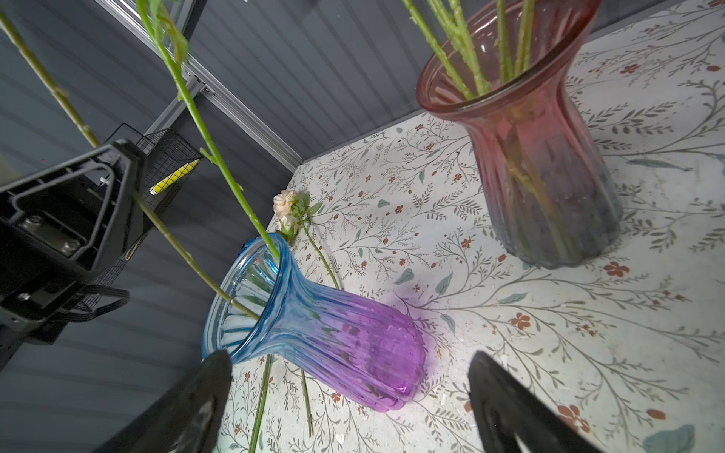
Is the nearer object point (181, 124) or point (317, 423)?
point (317, 423)

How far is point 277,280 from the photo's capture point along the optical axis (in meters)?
0.172

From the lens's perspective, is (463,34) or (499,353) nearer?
(463,34)

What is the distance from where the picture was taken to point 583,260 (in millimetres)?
233

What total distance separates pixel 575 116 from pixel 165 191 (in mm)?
672

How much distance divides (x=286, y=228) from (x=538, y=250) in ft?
1.726

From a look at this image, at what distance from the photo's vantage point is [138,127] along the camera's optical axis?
0.650 metres

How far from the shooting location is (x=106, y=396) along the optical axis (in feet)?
1.884

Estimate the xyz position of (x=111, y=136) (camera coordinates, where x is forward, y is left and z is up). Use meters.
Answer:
(0.611, 0.571, 0.189)

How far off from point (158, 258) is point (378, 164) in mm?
605

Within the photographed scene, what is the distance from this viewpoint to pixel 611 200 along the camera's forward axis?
205 millimetres

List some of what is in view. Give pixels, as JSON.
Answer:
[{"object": "red glass vase", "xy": [542, 157]}]

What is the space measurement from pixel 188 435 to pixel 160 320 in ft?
2.441

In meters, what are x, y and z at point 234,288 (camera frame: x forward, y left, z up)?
(0.234, 0.105, -0.058)

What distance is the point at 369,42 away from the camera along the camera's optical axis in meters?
0.521

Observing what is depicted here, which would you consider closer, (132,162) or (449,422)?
(132,162)

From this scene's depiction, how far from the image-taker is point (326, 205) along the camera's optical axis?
635 mm

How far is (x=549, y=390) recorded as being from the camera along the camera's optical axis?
0.715 ft
